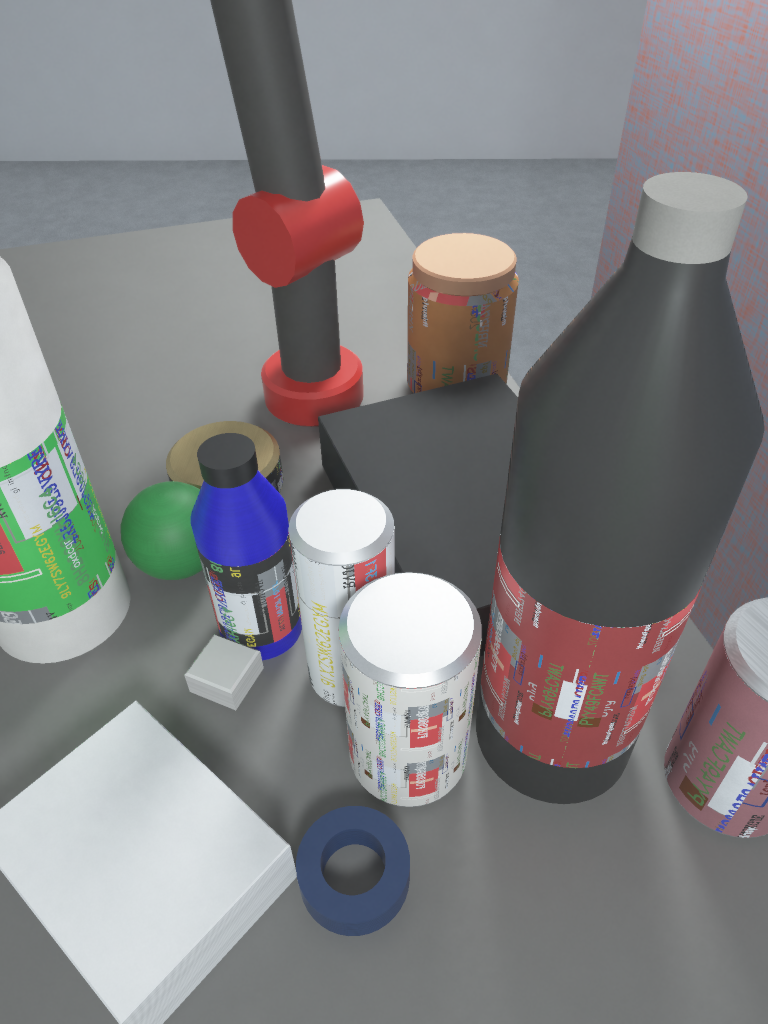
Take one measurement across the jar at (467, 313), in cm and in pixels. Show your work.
True span: about 8.5 cm
Endpoints: (408, 312), (514, 314)
Span in the image = sqrt((514 - 408)^2 + (314 - 312)^2) = 106 px
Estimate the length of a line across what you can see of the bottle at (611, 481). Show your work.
True span: about 8.5 cm
Endpoints: (513, 440), (725, 528)
Span in the image = sqrt((725 - 513)^2 + (528 - 440)^2) = 230 px
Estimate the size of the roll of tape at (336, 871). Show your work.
True span: about 5.5 cm
Endpoints: (296, 871), (409, 871)
Span in the image = 409 - 296 = 113 px
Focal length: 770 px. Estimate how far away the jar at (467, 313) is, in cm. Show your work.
Distance from the camera = focal length * true span / span in the image = 770 * 8.5 / 106 = 61.7 cm
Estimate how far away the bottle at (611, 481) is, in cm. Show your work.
Distance from the camera = focal length * true span / span in the image = 770 * 8.5 / 230 = 28.5 cm
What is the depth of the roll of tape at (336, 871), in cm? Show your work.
Distance from the camera = focal length * true span / span in the image = 770 * 5.5 / 113 = 37.5 cm
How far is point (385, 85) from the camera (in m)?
3.260
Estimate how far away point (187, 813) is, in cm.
37.6
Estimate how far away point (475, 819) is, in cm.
41.2
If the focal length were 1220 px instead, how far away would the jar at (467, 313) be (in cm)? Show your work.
Distance from the camera = focal length * true span / span in the image = 1220 * 8.5 / 106 = 97.8 cm
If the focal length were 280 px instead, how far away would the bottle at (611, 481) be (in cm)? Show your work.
Distance from the camera = focal length * true span / span in the image = 280 * 8.5 / 230 = 10.3 cm
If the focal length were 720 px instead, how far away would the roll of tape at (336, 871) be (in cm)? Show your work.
Distance from the camera = focal length * true span / span in the image = 720 * 5.5 / 113 = 35.0 cm
